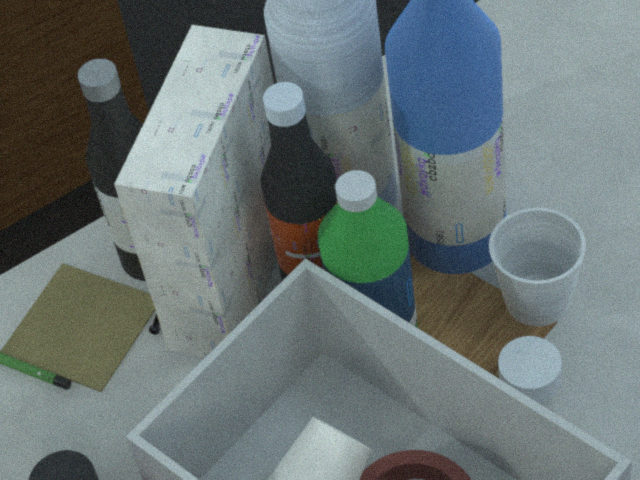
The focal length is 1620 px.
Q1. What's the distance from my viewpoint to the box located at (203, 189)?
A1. Around 120 centimetres.

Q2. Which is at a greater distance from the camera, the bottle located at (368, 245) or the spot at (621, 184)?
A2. The spot at (621, 184).

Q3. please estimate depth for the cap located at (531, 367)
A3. Around 128 centimetres.

